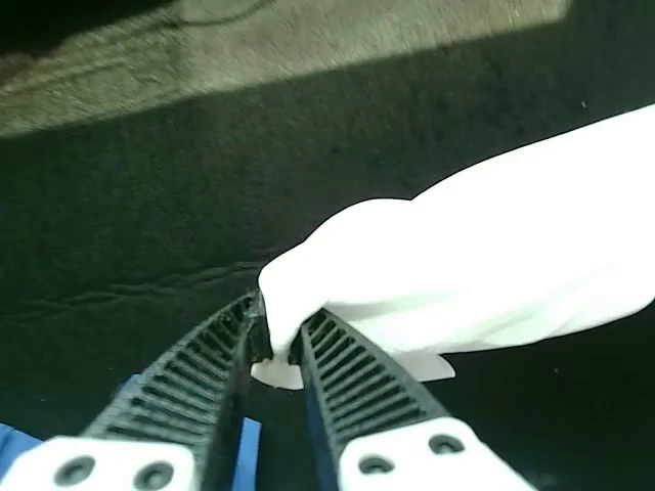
1. I'd like the distance from the camera to the surface at <201, 231>.
33.0 centimetres
2. When you look at this picture and think about how far things are from the camera, which would you say is nearer, the surface at <164, 442> or the surface at <599, 339>?
The surface at <164, 442>
3. Work out how far the surface at <97, 140> is from the camera's viewpoint.
35.0 centimetres
4. Checking: how far is the surface at <197, 207> from my camera right now?
33.3 centimetres
5. Now determine: the surface at <411, 471> or the surface at <85, 335>, which is farther from the camera?
The surface at <85, 335>
6. What's the spatial distance between the surface at <201, 231> and the surface at <97, 140>?
10.8 centimetres
